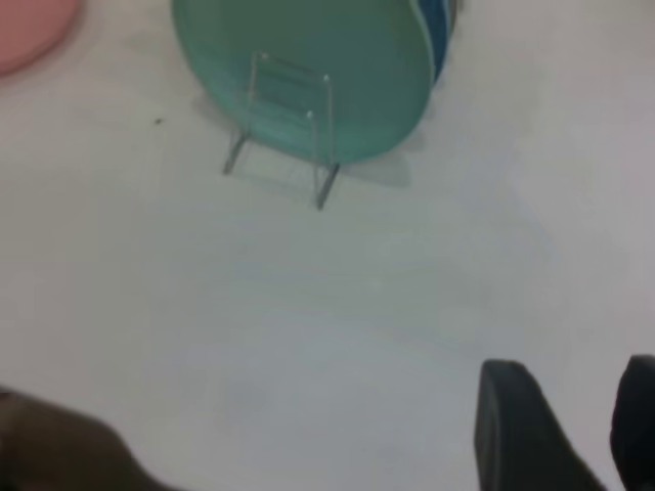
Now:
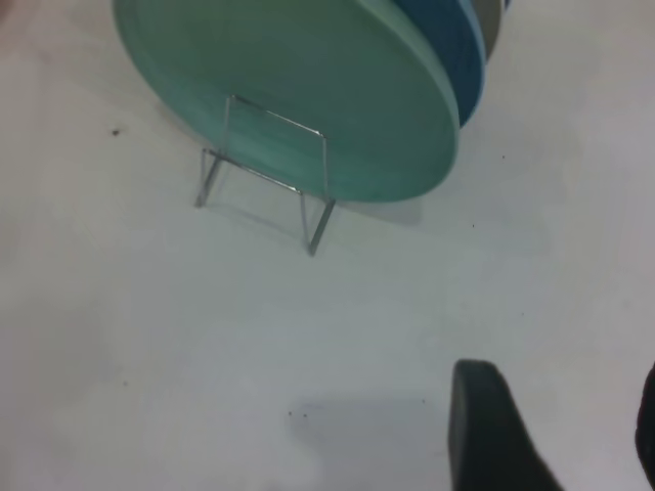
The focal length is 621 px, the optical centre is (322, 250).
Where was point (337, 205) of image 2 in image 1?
[341, 171]
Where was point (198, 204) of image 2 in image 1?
[226, 170]
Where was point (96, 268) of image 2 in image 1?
[142, 217]
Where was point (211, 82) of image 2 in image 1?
[240, 65]
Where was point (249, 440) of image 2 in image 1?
[270, 350]
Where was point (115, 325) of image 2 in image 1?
[156, 260]
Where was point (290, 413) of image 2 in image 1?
[305, 329]
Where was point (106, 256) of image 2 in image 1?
[150, 208]
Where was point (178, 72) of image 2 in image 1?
[215, 57]
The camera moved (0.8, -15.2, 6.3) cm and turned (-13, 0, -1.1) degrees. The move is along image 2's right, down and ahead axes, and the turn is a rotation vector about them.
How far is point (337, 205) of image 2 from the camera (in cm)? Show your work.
Same point in image 1: (341, 171)
Lens distortion: small
Corrected for the turn = (341, 171) rotated by (13, 0, 1.1) degrees = (345, 21)
Parallax in y = 21 - 205 = -184 px
Pixels from centre = 21 - 250 = -229 px
Depth = (focal length · move down - pixels from centre · move ahead) / parallax = (621 · (-15.2) - (-229) · 6.3) / (-184) = (-9439.2 - (-1442.7)) / (-184) = -7996.5 / (-184) = 43.5 cm
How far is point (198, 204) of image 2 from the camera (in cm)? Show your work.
Same point in image 1: (226, 170)
Lens distortion: small
Corrected for the turn = (226, 170) rotated by (13, 0, 1.1) degrees = (223, 18)
Parallax in y = 18 - 204 = -186 px
Pixels from centre = 18 - 250 = -232 px
Depth = (focal length · move down - pixels from centre · move ahead) / parallax = (621 · (-15.2) - (-232) · 6.3) / (-186) = (-9439.2 - (-1461.6)) / (-186) = -7977.6 / (-186) = 42.9 cm
